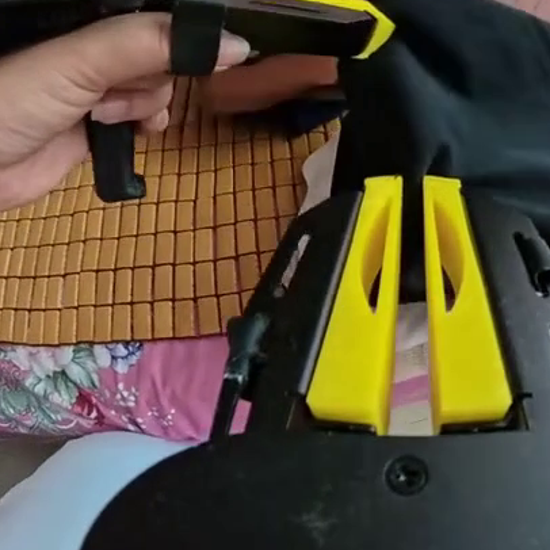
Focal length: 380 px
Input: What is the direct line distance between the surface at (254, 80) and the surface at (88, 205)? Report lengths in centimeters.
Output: 26.4 centimetres
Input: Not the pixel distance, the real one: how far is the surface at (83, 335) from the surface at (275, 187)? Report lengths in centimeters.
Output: 28.1 centimetres
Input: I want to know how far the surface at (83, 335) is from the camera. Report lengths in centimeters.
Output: 42.5 centimetres
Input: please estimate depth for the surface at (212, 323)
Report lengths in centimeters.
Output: 40.6 centimetres
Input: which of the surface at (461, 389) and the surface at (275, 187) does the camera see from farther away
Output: the surface at (275, 187)
